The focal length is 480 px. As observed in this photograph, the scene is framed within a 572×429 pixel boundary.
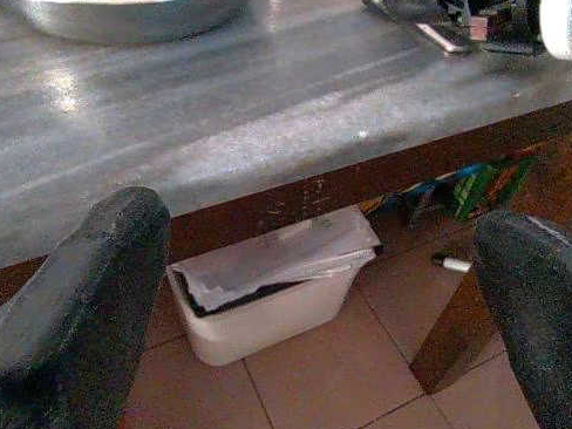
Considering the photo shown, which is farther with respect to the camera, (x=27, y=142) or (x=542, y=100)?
(x=542, y=100)

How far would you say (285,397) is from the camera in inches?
33.42

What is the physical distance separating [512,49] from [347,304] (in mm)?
813

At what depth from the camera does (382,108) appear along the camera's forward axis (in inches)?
7.91

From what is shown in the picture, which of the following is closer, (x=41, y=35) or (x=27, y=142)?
(x=27, y=142)

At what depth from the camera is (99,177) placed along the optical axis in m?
0.163

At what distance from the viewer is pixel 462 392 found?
0.881 m

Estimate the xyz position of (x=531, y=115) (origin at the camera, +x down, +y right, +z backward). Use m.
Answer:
(-0.049, 0.123, -0.234)

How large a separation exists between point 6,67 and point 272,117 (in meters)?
0.118

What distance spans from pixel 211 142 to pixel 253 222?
0.039 m

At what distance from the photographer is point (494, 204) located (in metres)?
1.109

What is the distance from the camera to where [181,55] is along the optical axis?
21.7cm

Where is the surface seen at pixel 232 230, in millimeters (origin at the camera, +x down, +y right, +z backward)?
(6, -22, -195)

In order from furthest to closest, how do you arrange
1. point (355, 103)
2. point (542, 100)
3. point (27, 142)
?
point (542, 100)
point (355, 103)
point (27, 142)

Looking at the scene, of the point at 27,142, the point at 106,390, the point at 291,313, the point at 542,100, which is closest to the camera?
the point at 106,390

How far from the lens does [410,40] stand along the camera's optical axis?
24.0 centimetres

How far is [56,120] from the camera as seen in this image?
181mm

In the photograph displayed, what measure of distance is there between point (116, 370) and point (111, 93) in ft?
0.488

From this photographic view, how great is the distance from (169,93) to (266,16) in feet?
0.271

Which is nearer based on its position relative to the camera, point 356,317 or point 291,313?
point 291,313

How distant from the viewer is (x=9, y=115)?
0.594ft

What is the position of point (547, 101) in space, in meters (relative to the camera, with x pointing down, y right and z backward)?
(-0.056, 0.130, -0.233)

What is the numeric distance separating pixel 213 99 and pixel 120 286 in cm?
13.6
